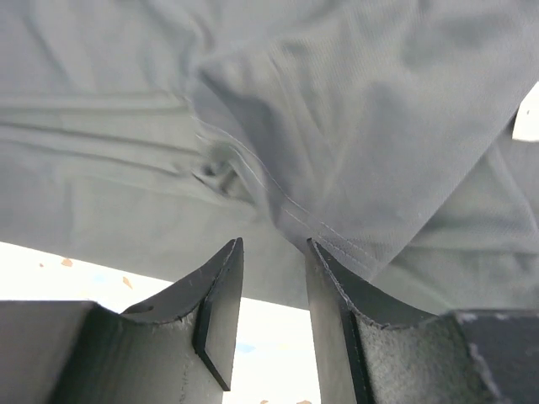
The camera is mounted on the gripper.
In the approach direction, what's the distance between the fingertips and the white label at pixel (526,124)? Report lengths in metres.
Roughly 0.050 metres ahead of the tips.
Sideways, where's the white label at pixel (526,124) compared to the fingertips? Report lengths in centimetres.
About 12.2 centimetres right.
